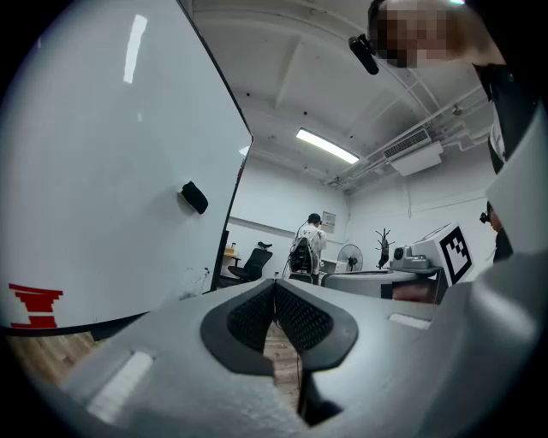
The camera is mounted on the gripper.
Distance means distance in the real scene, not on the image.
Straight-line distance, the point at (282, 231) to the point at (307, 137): 2.16 m.
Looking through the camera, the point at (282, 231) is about 3.20 m away.
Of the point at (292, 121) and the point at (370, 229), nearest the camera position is the point at (292, 121).
